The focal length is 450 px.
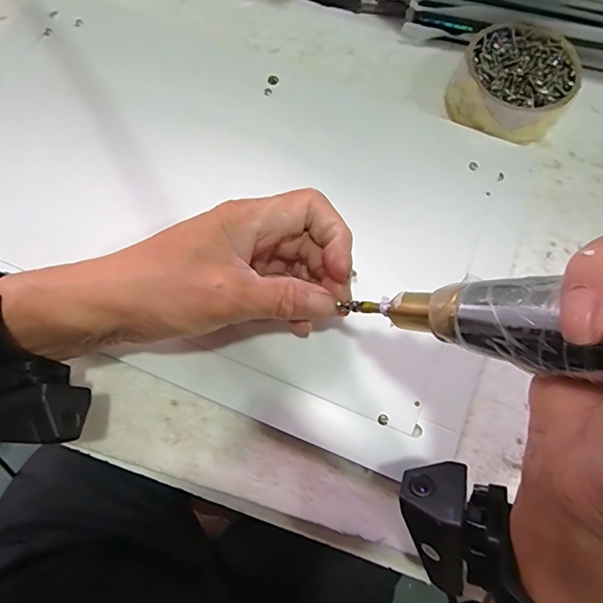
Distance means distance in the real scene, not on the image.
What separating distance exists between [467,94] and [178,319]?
0.264 m

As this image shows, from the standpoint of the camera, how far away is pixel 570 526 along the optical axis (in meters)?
0.145

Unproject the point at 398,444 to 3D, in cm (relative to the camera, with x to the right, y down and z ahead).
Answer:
(6.0, 8.8, 28.0)

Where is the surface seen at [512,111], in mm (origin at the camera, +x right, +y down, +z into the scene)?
(149, -134, 321)

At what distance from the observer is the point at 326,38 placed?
0.379m

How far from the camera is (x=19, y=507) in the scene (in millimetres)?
458

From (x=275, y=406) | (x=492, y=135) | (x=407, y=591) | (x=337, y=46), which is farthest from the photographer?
(x=407, y=591)

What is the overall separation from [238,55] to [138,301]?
0.252 meters

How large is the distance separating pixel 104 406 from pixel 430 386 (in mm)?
210

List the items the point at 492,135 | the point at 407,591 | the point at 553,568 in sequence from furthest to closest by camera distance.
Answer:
the point at 407,591, the point at 492,135, the point at 553,568

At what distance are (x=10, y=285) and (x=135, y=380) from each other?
0.099 m

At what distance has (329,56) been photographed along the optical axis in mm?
371

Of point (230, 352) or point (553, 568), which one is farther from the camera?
point (230, 352)

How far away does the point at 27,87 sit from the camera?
13.68 inches

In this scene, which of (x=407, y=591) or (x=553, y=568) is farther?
(x=407, y=591)

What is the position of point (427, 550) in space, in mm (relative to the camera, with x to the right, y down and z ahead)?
(60, 119, 218)

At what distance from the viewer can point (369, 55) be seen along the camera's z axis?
1.230ft

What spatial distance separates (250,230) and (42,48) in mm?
268

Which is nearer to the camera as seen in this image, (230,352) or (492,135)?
(230,352)

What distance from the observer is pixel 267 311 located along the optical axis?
245 mm

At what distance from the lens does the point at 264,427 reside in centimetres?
29.1

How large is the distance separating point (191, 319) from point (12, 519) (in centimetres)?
38.2

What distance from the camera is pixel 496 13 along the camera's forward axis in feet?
1.152
